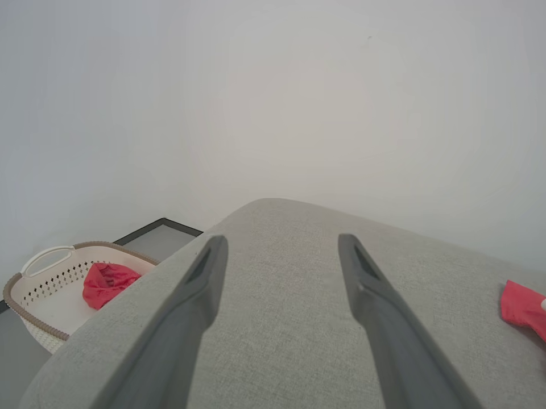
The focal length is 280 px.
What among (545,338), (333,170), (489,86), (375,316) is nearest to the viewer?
(375,316)

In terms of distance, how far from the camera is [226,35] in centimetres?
68.5

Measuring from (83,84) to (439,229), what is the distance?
968mm

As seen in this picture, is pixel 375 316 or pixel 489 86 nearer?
pixel 375 316

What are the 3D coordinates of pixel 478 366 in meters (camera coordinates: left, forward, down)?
(-0.183, 0.236, 0.145)

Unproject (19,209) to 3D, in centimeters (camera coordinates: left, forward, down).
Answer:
(57.7, 64.0, 1.1)

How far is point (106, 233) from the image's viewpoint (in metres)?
0.87

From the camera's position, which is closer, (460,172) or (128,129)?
(460,172)

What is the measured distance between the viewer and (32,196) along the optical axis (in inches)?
25.93

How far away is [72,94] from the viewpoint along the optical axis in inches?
26.57

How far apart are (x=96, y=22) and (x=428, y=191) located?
911 mm

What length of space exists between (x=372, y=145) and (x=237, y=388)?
0.59m

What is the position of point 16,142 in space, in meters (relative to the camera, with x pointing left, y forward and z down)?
(0.552, 0.599, -0.134)

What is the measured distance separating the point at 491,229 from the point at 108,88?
1051 millimetres

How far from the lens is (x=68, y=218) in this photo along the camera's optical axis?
753 millimetres

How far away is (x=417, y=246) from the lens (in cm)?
38.7

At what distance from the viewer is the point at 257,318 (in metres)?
0.28

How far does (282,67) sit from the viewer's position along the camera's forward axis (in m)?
0.67

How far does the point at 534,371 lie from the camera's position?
23.0 cm

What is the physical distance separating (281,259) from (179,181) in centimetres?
72.2

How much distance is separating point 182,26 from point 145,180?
49.4cm

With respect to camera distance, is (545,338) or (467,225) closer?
(545,338)

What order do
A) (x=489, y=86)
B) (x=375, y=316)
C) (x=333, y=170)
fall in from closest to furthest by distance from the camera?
(x=375, y=316) < (x=489, y=86) < (x=333, y=170)
